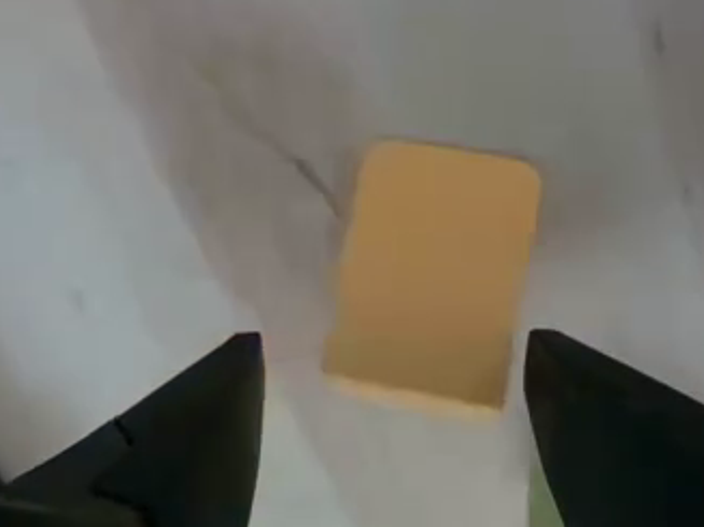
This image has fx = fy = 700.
Seen from the camera, the orange block at column 435, row 272 lies at a depth of 12.2cm.
Relative to the camera, the surface at column 427, row 91 sits at a depth of 12.5cm.
Looking through the camera, the surface at column 425, row 29 is about 12.0cm away.
From the lens, the surface at column 603, row 9 is about 11.2cm away.
By my estimate, the surface at column 429, row 525 is 17.6cm from the camera.
Between the orange block at column 435, row 272 and the surface at column 683, row 147, the distance is 4.7cm.
The camera depth at the surface at column 293, row 502 is 18.3cm.
